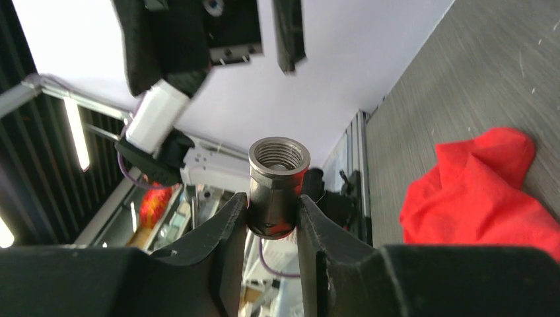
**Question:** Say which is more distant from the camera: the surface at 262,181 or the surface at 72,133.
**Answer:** the surface at 72,133

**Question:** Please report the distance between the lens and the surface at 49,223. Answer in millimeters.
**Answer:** 3164 mm

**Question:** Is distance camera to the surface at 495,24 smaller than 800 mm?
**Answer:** yes

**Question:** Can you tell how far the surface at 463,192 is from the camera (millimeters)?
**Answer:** 274 mm

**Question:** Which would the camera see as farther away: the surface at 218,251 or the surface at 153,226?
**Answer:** the surface at 153,226

